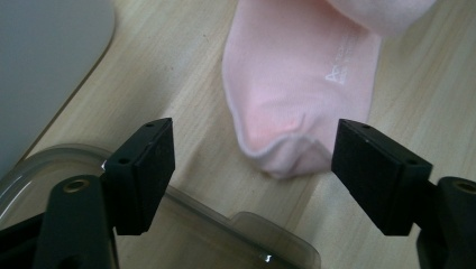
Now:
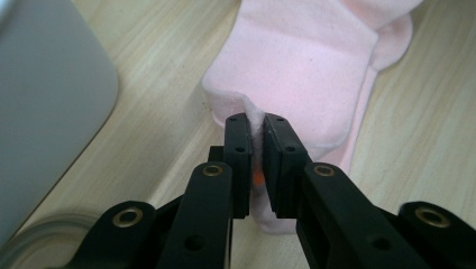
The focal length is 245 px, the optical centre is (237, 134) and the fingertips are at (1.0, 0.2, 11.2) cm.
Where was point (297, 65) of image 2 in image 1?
out of view
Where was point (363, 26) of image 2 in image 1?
out of view
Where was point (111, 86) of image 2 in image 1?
[108, 18]
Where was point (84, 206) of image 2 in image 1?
[87, 139]
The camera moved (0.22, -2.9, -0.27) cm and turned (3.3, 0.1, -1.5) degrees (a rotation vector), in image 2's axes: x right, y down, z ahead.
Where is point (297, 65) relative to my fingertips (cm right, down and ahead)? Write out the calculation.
In image 1: out of view, so can't triangulate
Depth ≈ 13.3 cm
Right of the camera = (x − centre x) × depth / focal length = (297 − 237) × 13.3 / 245 = 3.3 cm
Down from the camera = (y − centre y) × depth / focal length = (65 − 134) × 13.3 / 245 = -3.7 cm
From the fingertips = (right, down, depth) − fingertips = (3.3, -3.7, 13.3) − (1.0, 0.2, 11.2) = (2.3, -3.9, 2.1) cm
Between the fingers? no
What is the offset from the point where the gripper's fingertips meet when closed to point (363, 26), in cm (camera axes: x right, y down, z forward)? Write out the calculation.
In image 1: out of view, so can't triangulate
Depth ≈ 13.5 cm
Right of the camera = (x − centre x) × depth / focal length = (363 − 237) × 13.5 / 245 = 6.9 cm
Down from the camera = (y − centre y) × depth / focal length = (26 − 134) × 13.5 / 245 = -6.0 cm
From the fingertips = (right, down, depth) − fingertips = (6.9, -6.0, 13.5) − (1.0, 0.2, 11.2) = (5.9, -6.2, 2.3) cm
Between the fingers? no
